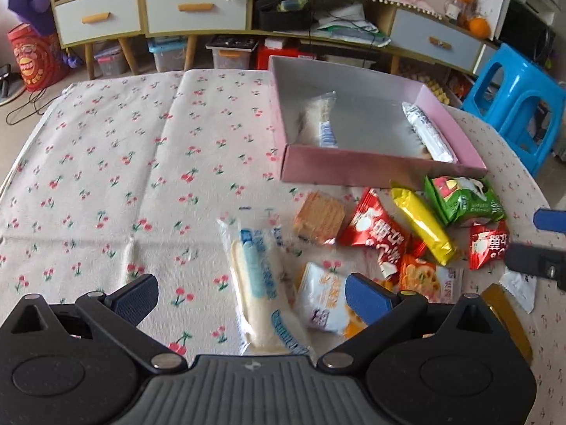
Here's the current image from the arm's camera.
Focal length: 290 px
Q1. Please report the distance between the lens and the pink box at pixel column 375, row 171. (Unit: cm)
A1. 26.1

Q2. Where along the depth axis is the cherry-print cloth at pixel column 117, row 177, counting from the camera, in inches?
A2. 10.6

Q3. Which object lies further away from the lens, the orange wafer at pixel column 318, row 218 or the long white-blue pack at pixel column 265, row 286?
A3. orange wafer

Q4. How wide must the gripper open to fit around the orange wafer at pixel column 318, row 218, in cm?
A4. 3.6

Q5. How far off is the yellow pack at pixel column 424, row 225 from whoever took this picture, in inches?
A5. 8.3

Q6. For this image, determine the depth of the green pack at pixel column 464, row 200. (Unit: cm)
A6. 22.5

